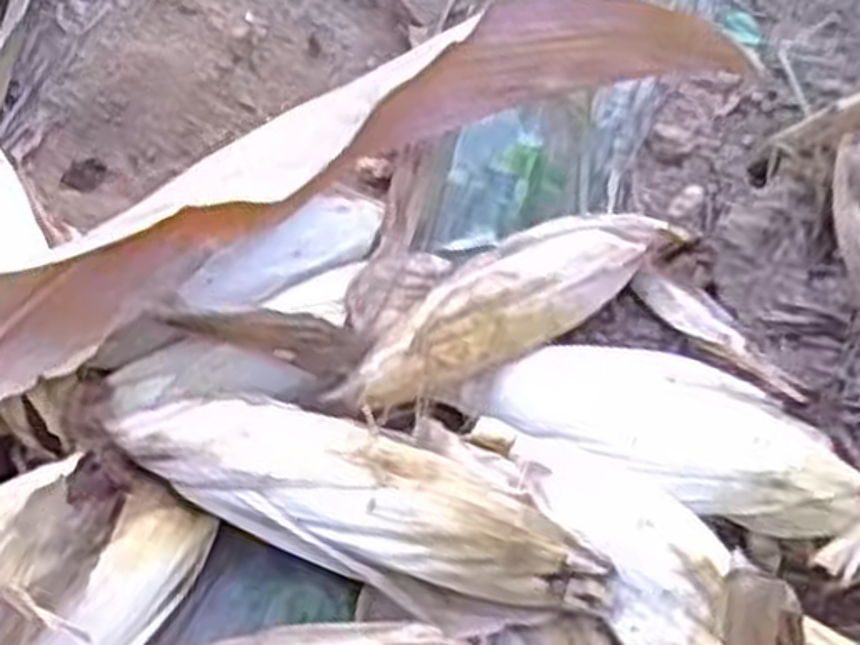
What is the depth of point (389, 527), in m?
0.64
